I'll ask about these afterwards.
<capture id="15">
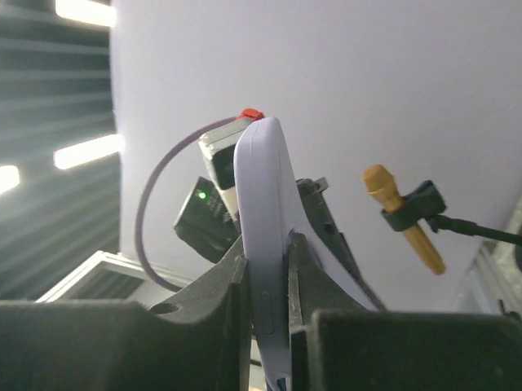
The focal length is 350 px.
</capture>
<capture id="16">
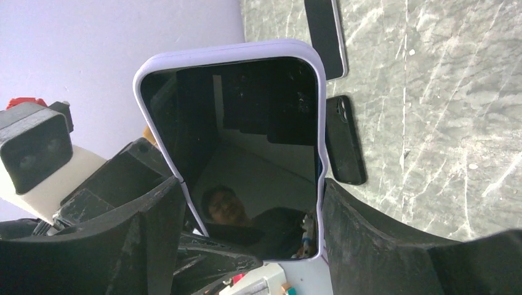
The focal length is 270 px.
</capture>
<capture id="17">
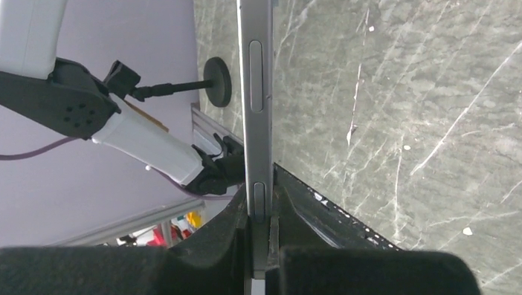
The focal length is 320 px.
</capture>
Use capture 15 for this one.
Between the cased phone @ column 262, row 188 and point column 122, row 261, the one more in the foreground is the cased phone @ column 262, row 188.
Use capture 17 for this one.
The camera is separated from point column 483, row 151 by 0.29 metres.
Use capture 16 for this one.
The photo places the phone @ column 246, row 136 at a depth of 0.12 metres.
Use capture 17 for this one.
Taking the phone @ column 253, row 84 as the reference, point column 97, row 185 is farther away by 0.73 metres.
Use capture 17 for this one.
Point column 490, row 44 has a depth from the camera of 0.27 metres.
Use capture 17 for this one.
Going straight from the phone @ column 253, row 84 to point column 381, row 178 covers 0.35 metres.
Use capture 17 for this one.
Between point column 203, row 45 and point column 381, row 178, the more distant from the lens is point column 203, row 45.
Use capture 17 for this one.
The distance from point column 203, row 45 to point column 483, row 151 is 0.62 metres.
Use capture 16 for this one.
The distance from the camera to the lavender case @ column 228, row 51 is 0.10 metres.
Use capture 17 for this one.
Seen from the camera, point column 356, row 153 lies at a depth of 0.43 metres.
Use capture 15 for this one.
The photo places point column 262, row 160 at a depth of 0.10 metres.
